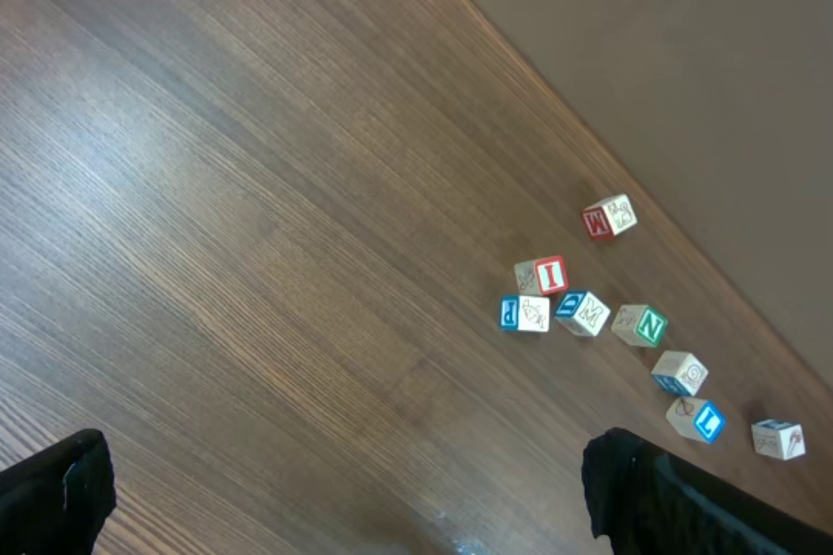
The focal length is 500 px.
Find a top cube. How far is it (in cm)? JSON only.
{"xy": [608, 216], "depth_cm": 45.9}
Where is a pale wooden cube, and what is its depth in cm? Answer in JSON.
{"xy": [779, 440], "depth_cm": 49.7}
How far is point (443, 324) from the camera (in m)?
0.441
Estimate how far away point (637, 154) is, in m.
0.491
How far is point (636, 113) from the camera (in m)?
0.459
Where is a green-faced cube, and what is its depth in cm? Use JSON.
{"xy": [639, 326], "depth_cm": 46.0}
